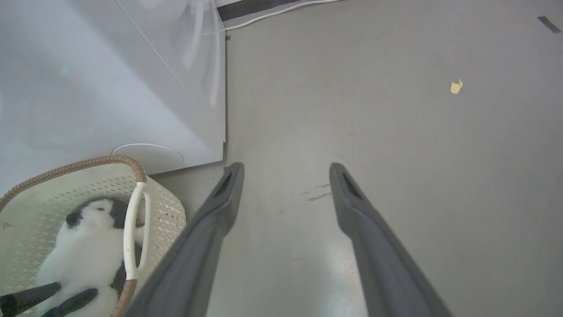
(1) Which is the far one, the spot at 391,219 or the yellow scrap?
Solution: The yellow scrap.
